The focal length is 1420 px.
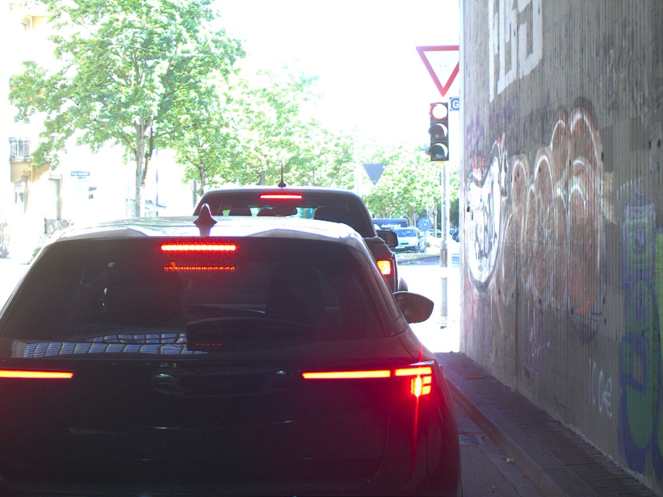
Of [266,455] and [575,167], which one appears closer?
[266,455]

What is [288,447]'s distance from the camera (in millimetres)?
4361

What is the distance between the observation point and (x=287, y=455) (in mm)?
4343

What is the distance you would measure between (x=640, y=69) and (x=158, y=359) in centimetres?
443

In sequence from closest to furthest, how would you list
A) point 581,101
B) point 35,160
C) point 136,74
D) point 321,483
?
point 321,483, point 581,101, point 136,74, point 35,160

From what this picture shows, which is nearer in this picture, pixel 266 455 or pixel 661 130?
pixel 266 455

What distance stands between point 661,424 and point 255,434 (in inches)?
148

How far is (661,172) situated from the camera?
746 cm

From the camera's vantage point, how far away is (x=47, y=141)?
2534 inches

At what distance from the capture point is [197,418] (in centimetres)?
427

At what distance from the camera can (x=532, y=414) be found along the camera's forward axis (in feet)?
35.4

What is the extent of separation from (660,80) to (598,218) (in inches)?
69.5

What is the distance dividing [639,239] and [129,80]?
5400 cm

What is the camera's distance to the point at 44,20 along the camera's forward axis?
210 ft

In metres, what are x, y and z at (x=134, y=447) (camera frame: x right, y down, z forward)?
(-0.59, 0.60, 4.29)

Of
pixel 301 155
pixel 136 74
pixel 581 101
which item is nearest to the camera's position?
pixel 581 101

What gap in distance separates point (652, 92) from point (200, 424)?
419cm

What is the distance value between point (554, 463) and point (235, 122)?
52399 mm

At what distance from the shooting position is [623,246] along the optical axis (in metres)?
8.35

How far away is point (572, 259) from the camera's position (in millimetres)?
9996

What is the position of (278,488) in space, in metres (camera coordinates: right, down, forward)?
(-0.16, 0.72, 4.28)

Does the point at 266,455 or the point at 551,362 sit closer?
the point at 266,455

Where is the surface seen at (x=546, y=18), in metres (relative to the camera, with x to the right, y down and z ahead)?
(1.66, -1.76, 10.96)
